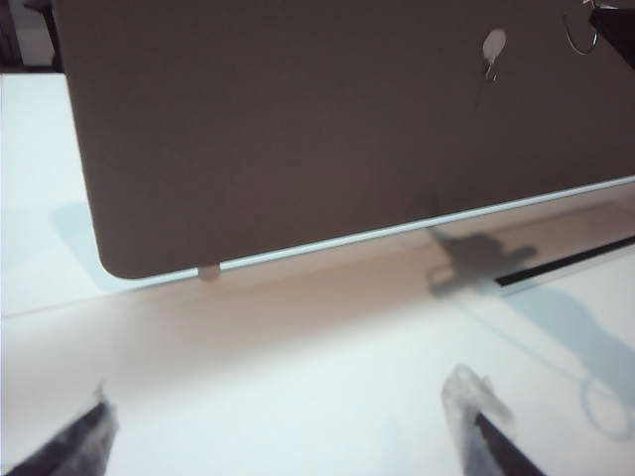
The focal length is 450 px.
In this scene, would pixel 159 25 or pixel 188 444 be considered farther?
pixel 188 444

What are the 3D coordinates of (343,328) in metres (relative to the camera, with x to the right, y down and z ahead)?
(0.018, 0.092, 0.459)

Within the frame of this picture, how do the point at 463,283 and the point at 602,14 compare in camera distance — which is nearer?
the point at 602,14

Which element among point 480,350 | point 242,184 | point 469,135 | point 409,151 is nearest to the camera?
point 242,184

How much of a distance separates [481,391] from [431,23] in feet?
1.138

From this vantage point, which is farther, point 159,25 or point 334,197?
point 334,197

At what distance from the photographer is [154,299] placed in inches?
17.98

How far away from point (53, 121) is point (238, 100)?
0.541 meters

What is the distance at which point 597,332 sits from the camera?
1.655ft

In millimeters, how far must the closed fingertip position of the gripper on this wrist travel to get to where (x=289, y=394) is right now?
309

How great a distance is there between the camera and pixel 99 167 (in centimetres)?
35.5

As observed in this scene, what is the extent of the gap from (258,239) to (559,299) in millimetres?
364

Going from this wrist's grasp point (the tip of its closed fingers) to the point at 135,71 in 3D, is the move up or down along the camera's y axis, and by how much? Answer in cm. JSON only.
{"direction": "up", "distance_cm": 15.9}

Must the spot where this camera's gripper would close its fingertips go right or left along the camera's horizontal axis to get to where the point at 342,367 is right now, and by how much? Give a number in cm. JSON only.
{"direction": "right", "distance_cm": 2.5}

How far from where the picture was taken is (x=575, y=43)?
1.760 feet

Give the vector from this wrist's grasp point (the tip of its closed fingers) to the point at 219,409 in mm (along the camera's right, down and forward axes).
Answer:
(-77, 100, 273)

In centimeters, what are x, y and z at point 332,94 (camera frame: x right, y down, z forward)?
(0.6, -13.4, 41.7)

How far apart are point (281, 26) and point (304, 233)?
0.220 m

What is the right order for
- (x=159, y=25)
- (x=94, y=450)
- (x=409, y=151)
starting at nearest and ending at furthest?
(x=94, y=450) < (x=159, y=25) < (x=409, y=151)

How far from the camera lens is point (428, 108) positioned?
0.484 meters

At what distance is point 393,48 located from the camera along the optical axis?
42.0 centimetres

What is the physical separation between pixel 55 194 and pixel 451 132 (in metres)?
0.503

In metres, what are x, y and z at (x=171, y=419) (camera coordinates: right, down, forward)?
(-0.121, 0.142, 0.355)

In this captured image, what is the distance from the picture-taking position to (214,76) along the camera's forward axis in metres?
0.356

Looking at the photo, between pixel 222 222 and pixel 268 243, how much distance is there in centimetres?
6.4

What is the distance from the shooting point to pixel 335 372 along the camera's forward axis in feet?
1.355

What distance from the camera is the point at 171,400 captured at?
0.369m
